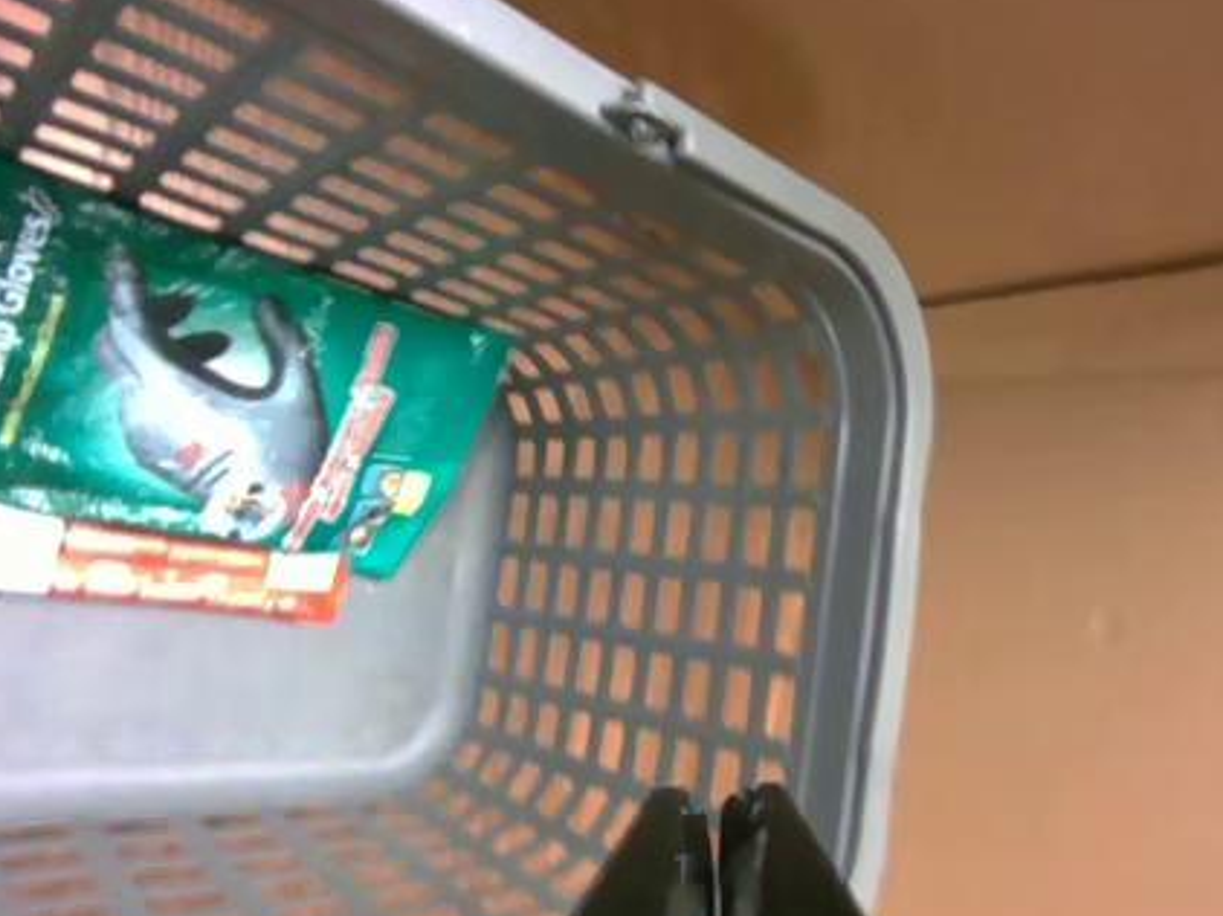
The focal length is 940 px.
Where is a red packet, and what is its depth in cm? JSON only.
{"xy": [24, 555], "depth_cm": 35.7}
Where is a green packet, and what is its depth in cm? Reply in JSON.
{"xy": [82, 366], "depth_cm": 35.4}
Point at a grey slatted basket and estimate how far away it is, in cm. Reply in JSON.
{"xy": [160, 815], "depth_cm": 39.2}
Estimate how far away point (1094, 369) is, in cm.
66.2
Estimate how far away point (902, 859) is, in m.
0.657
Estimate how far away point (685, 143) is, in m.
0.257
